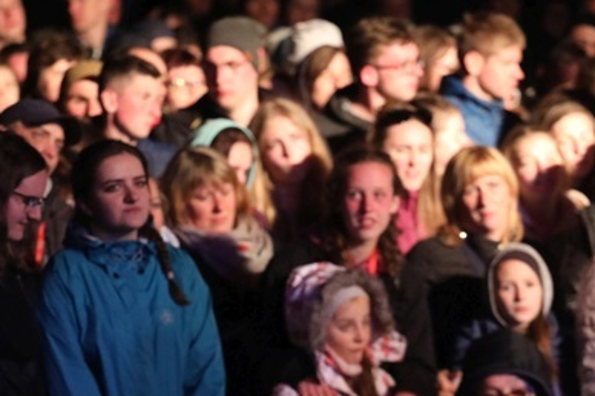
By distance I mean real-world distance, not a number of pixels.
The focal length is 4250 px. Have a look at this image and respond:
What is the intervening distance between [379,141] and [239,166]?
2.00ft

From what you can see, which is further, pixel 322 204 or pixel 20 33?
pixel 20 33

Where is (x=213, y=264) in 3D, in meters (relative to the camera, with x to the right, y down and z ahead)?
(-0.31, 0.25, 15.75)

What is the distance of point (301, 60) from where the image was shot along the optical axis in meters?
22.2

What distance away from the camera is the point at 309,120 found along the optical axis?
57.6 ft

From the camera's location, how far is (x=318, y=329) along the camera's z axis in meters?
14.8

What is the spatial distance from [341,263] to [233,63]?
3.15 meters

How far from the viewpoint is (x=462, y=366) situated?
15.7 m

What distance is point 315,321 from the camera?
14.8 m

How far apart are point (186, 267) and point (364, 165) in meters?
1.86

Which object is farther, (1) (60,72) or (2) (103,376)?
(1) (60,72)

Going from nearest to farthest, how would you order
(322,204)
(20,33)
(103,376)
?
(103,376)
(322,204)
(20,33)

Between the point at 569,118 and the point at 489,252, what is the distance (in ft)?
7.44

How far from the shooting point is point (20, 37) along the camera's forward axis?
21.8 metres

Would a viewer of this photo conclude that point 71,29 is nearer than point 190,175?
No

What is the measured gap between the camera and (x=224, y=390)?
1438 cm

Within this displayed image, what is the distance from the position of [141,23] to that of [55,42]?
4100mm

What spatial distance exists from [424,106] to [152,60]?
3.88 ft

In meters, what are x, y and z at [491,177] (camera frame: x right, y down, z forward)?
(0.74, -0.08, 16.35)

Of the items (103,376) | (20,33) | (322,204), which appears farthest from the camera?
(20,33)

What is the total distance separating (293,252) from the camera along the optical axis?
51.2 ft

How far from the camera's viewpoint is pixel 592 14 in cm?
2542

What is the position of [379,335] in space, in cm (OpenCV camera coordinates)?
(29, 49, 1509)
